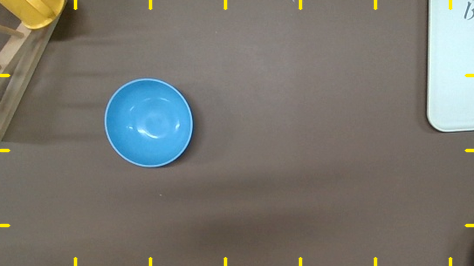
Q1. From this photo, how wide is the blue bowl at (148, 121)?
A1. Around 13.7 centimetres

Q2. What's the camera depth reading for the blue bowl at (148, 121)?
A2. Around 55.3 centimetres

